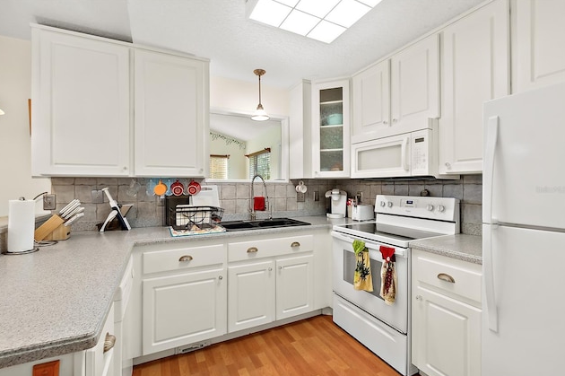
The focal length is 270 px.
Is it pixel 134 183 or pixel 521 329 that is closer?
pixel 521 329

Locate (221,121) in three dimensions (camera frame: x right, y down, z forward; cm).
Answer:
(-62, -66, 273)

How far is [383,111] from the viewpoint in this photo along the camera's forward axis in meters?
2.28

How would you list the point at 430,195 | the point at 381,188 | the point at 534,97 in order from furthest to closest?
1. the point at 381,188
2. the point at 430,195
3. the point at 534,97

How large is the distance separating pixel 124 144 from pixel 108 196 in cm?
42

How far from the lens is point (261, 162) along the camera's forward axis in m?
2.98

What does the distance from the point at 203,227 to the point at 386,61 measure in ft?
6.63

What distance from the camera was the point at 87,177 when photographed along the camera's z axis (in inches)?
81.8

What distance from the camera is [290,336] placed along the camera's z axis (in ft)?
7.22

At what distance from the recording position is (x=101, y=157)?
76.2 inches

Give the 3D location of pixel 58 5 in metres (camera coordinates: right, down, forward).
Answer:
(-1.39, -1.13, 1.69)

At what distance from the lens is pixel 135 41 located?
201 cm

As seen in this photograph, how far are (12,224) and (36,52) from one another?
116cm

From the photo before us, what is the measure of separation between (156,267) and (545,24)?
2.57m

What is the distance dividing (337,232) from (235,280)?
3.03 feet

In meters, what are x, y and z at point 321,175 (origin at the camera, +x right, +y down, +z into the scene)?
(0.39, -0.13, 2.75)

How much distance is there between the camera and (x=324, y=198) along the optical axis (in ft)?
10.5

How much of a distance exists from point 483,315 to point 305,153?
1.93m

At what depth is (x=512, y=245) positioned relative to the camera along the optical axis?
3.79ft

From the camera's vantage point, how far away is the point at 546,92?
1060 mm

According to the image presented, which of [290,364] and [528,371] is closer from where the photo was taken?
[528,371]

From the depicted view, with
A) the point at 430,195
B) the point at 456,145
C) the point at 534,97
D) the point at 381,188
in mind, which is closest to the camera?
the point at 534,97
